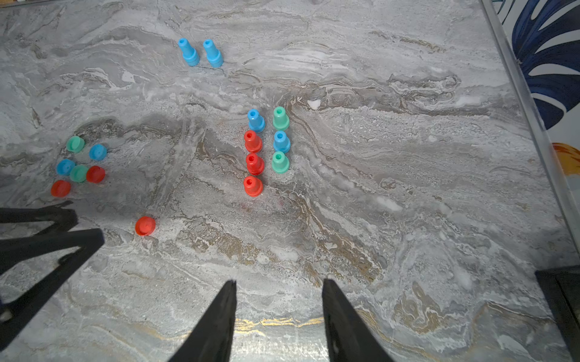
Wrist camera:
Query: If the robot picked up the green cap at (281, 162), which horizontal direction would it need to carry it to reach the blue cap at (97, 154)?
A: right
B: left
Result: B: left
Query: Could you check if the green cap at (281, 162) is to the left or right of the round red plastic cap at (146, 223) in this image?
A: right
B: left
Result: A: right
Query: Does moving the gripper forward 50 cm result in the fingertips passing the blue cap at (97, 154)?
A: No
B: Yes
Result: B: Yes
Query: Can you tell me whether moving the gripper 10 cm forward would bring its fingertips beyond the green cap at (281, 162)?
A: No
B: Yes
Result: A: No
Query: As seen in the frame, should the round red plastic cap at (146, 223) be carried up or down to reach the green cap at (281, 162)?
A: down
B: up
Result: B: up
